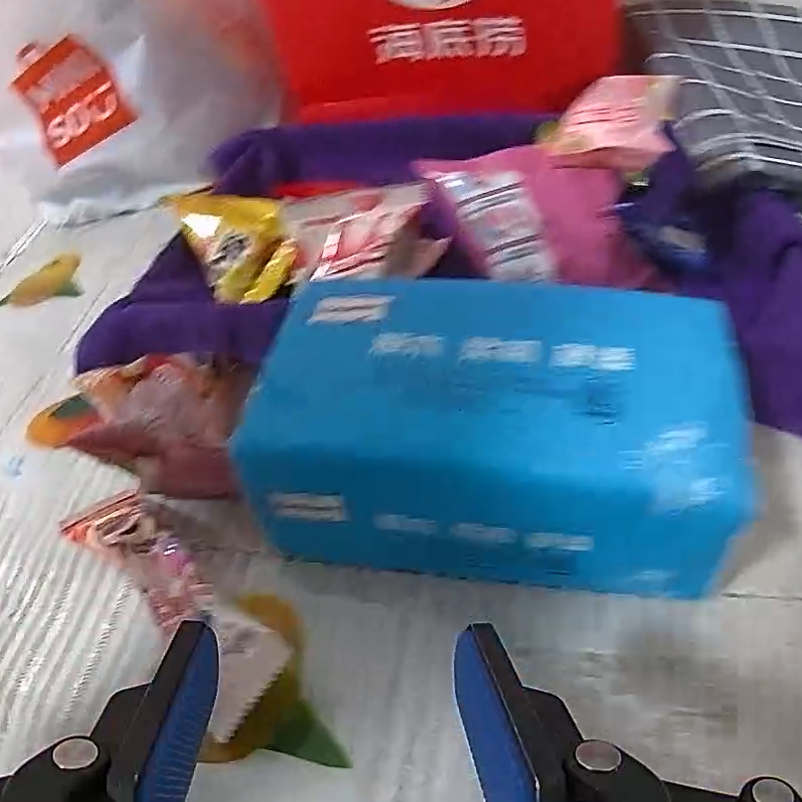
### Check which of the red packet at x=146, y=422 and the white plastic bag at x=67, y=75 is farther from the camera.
the white plastic bag

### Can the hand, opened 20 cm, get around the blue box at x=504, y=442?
yes

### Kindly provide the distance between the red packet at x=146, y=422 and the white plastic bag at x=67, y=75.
33.0 cm

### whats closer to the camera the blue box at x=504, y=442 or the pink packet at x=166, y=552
the blue box

